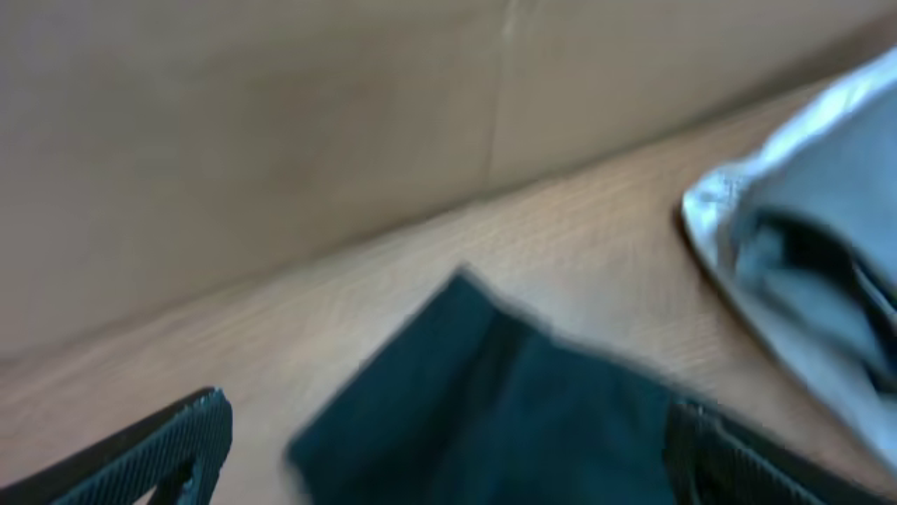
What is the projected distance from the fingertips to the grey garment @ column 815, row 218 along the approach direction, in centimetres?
13.5cm
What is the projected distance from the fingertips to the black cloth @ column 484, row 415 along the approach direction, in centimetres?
13.0cm
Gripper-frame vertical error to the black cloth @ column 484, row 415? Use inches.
5.3in down
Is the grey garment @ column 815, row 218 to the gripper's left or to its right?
Right
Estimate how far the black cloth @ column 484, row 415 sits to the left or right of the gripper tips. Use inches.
0.8in right
